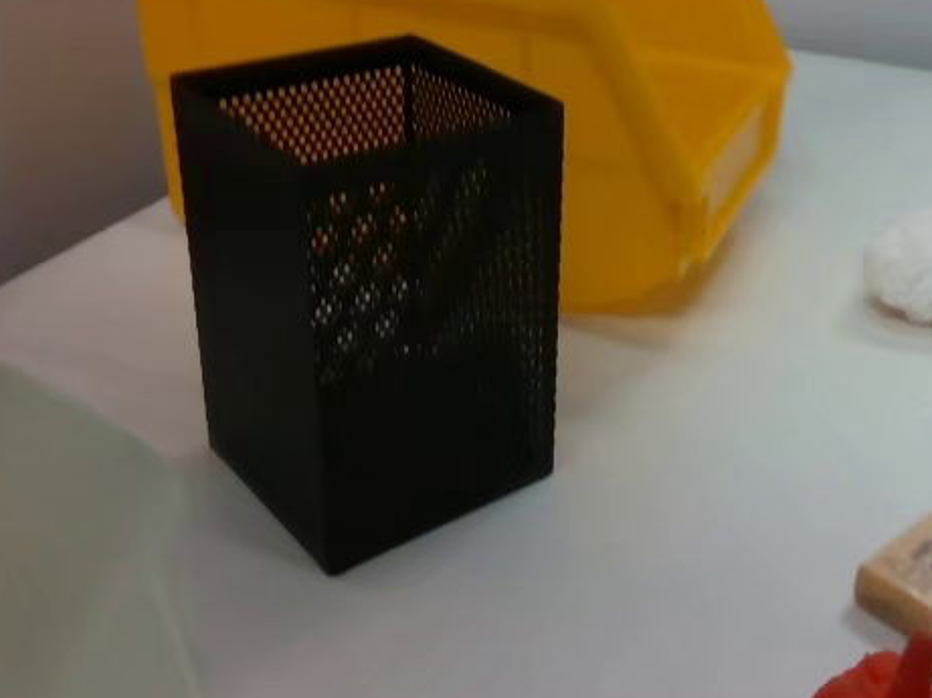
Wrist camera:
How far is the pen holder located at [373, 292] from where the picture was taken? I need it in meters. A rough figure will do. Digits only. 0.28
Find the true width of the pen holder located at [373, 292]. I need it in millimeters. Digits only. 96
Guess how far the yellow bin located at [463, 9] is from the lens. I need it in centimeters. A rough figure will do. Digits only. 38
